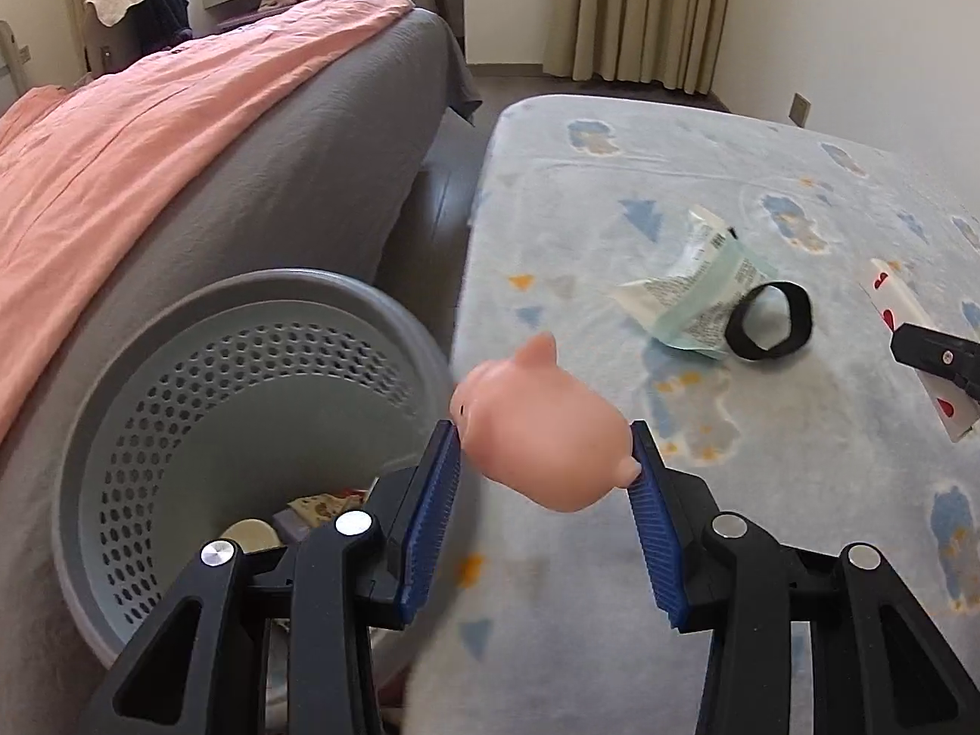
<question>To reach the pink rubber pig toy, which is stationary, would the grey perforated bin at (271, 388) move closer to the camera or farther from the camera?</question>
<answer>Closer</answer>
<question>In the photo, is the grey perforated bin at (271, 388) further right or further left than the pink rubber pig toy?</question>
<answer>Left</answer>
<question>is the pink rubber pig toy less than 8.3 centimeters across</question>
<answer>Yep</answer>
